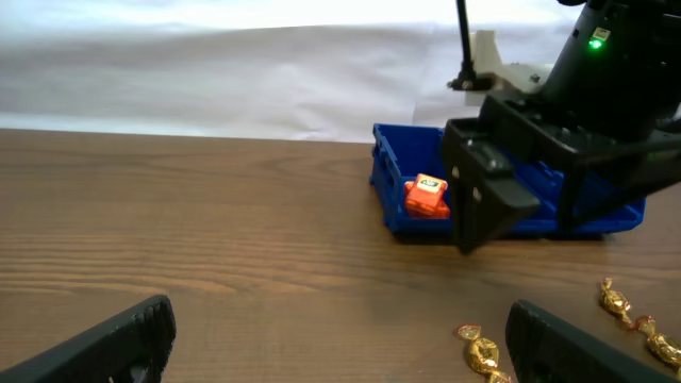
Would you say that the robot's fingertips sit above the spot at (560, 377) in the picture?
Yes.
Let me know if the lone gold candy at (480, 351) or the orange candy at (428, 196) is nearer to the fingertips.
The lone gold candy.
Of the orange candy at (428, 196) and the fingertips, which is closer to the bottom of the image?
The fingertips.
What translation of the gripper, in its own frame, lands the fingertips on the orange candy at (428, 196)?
Right 91 mm / down 109 mm / forward 291 mm.
